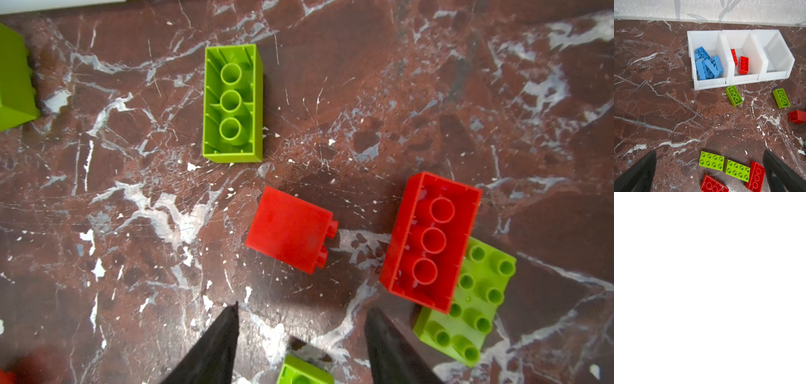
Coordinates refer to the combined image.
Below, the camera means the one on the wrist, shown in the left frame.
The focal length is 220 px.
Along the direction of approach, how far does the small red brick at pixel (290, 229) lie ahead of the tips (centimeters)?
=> 3.2 cm
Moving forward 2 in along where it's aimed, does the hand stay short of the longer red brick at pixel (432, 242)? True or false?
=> false
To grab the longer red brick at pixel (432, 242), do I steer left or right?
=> right
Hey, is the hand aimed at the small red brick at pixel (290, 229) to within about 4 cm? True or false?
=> true
